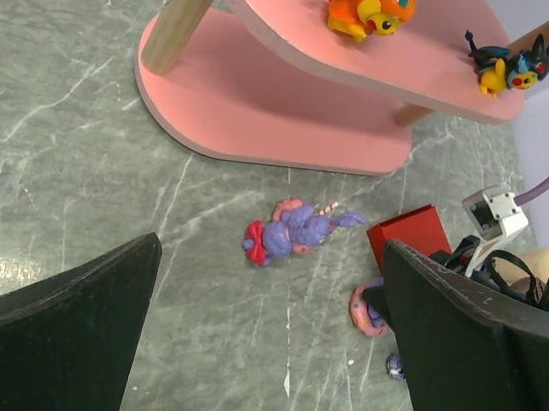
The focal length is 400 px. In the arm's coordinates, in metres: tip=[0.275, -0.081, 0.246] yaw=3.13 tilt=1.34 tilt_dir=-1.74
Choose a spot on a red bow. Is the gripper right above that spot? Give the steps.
Red bow: at (256, 254)
Where the gripper would land: (120, 307)
Error right in the image ≈ 0.115 m
Error up in the image ≈ 0.059 m
Image right, in the arm's axes = (cos(yaw), sin(yaw)) = (cos(3.13), sin(3.13)) = (-1.000, 0.012)
Image up, in the arm's axes = (-sin(yaw), cos(yaw)) = (-0.012, -1.000)
Move = error right · image right + error up · image up = 0.115 · (-1.000, 0.012) + 0.059 · (-0.012, -1.000) = (-0.116, -0.058) m
Target = tip + move = (0.275, -0.081) + (-0.116, -0.058) = (0.159, -0.139) m
Length of the move = √((-0.116)² + (-0.058)²) = 0.130 m
Lined up (within 0.02 m)? 0.130 ≥ 0.02, so no
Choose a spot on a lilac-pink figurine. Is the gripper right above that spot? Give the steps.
Lilac-pink figurine: at (298, 229)
Where the gripper would land: (120, 307)
Error right in the image ≈ 0.129 m
Error up in the image ≈ 0.075 m
Image right, in the arm's axes = (cos(yaw), sin(yaw)) = (cos(3.13), sin(3.13)) = (-1.000, 0.012)
Image up, in the arm's axes = (-sin(yaw), cos(yaw)) = (-0.012, -1.000)
Move = error right · image right + error up · image up = 0.129 · (-1.000, 0.012) + 0.075 · (-0.012, -1.000) = (-0.130, -0.073) m
Target = tip + move = (0.275, -0.081) + (-0.130, -0.073) = (0.145, -0.154) m
Length of the move = √((-0.130)² + (-0.073)²) = 0.149 m
Lined up (within 0.02 m)? 0.149 ≥ 0.02, so no
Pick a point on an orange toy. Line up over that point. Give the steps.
Orange toy: at (383, 3)
Where the gripper would land: (120, 307)
Error right in the image ≈ 0.068 m
Error up in the image ≈ 0.159 m
Image right, in the arm's axes = (cos(yaw), sin(yaw)) = (cos(3.13), sin(3.13)) = (-1.000, 0.012)
Image up, in the arm's axes = (-sin(yaw), cos(yaw)) = (-0.012, -1.000)
Move = error right · image right + error up · image up = 0.068 · (-1.000, 0.012) + 0.159 · (-0.012, -1.000) = (-0.070, -0.158) m
Target = tip + move = (0.275, -0.081) + (-0.070, -0.158) = (0.205, -0.239) m
Length of the move = √((-0.070)² + (-0.158)²) = 0.173 m
Lined up to begin with (within 0.02 m)? 0.173 ≥ 0.02, so no
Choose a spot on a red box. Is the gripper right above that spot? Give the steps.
Red box: at (417, 229)
Where the gripper would land: (120, 307)
Error right in the image ≈ 0.357 m
Error up in the image ≈ 0.130 m
Image right, in the arm's axes = (cos(yaw), sin(yaw)) = (cos(3.13), sin(3.13)) = (-1.000, 0.012)
Image up, in the arm's axes = (-sin(yaw), cos(yaw)) = (-0.012, -1.000)
Move = error right · image right + error up · image up = 0.357 · (-1.000, 0.012) + 0.130 · (-0.012, -1.000) = (-0.359, -0.126) m
Target = tip + move = (0.275, -0.081) + (-0.359, -0.126) = (-0.084, -0.207) m
Length of the move = √((-0.359)² + (-0.126)²) = 0.380 m
Lined up (within 0.02 m)? 0.380 ≥ 0.02, so no
